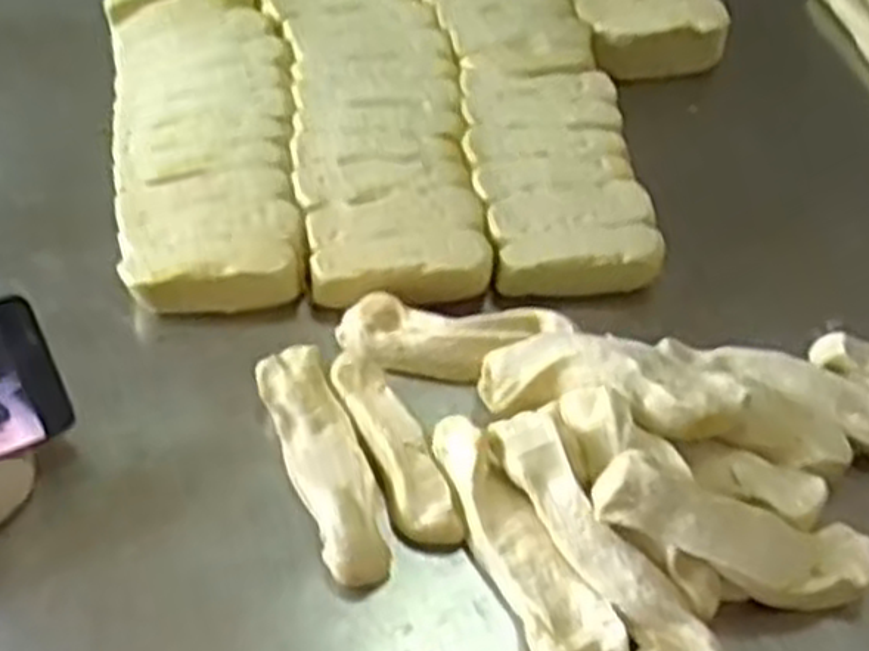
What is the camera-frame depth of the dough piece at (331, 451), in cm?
56.5
